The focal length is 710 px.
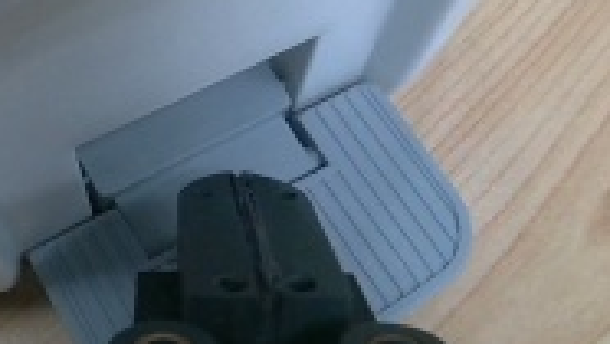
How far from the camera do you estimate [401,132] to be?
0.422 feet

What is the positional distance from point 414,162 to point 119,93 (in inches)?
2.31

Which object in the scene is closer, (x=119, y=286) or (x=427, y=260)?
(x=119, y=286)

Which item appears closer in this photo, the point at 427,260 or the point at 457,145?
the point at 427,260

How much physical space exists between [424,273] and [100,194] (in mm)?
53

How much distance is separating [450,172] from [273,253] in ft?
0.21

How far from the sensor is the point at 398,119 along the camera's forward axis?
0.13 meters

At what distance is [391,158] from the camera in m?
0.13

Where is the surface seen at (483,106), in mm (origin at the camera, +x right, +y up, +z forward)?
(34, 13, 149)

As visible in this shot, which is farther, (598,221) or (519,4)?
(519,4)

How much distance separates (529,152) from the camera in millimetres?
146

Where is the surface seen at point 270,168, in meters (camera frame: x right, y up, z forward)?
(-0.005, 0.000, 0.106)

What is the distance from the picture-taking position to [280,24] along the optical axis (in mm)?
96

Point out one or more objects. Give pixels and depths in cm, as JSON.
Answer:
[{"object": "grey pedal", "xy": [388, 211], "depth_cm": 12.2}]

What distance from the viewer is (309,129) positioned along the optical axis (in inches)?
4.70

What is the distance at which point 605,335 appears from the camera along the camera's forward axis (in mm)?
132

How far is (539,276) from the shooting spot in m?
0.13

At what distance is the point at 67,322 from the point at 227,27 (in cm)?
4.3
